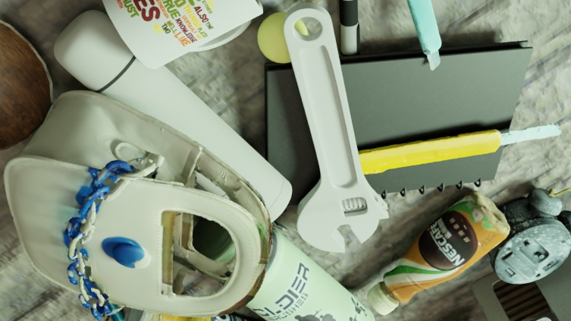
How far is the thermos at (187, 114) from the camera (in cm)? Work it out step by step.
Edge pixels: (66, 26), (281, 213)
Actual span across the view ≈ 22.9 cm
Span in the image = sqrt((281 - 66)^2 + (213 - 26)^2) = 285 px
Focal length ≈ 700 px
Distance = focal length * actual span / span in the image = 700 * 22.9 / 285 = 56.2 cm
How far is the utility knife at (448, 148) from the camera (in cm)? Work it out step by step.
Edge pixels: (360, 164), (560, 129)
Actual span across the view ≈ 18.7 cm
Span in the image = sqrt((560 - 360)^2 + (164 - 129)^2) = 203 px
Distance = focal length * actual span / span in the image = 700 * 18.7 / 203 = 64.5 cm
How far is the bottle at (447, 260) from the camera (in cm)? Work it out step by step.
Edge pixels: (371, 307), (497, 207)
Actual span across the view ≈ 17.0 cm
Span in the image = sqrt((497 - 371)^2 + (307 - 207)^2) = 161 px
Distance = focal length * actual span / span in the image = 700 * 17.0 / 161 = 73.9 cm
